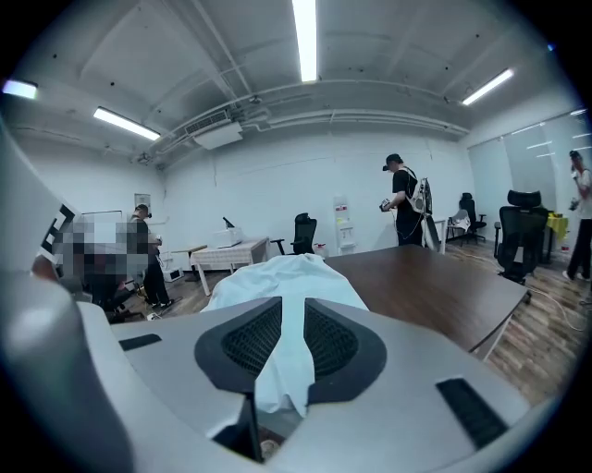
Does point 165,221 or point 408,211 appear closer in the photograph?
point 408,211

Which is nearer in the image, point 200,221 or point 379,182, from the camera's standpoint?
point 379,182

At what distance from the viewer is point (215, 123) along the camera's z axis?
5.874 feet

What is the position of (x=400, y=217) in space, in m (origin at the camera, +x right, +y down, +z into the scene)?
(1.174, -0.159, 1.294)

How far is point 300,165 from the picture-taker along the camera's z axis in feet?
8.366

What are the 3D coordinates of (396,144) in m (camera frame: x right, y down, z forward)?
(2.188, -1.861, 2.267)

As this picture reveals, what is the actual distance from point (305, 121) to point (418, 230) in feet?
7.683

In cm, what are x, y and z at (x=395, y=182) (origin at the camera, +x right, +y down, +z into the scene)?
(110.3, -53.8, 126.1)

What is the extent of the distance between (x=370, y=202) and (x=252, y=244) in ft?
7.415

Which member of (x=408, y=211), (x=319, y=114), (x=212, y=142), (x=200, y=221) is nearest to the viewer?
(x=408, y=211)

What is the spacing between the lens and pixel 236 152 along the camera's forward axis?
2.638 m

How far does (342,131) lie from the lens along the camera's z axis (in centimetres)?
238.5

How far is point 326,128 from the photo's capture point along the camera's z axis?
241.5cm

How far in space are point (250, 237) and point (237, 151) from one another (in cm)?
187.2

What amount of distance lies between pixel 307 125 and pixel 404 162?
2.175m

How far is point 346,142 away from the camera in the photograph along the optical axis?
7.888 ft

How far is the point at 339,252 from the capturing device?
8.106 ft

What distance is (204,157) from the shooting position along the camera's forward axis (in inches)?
106.14

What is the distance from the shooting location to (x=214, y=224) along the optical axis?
9.310ft

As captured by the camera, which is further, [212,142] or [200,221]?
[200,221]

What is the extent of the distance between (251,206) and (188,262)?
221.1 centimetres

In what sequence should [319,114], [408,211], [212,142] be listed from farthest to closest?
[212,142] → [319,114] → [408,211]

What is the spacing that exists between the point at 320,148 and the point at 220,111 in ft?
6.245
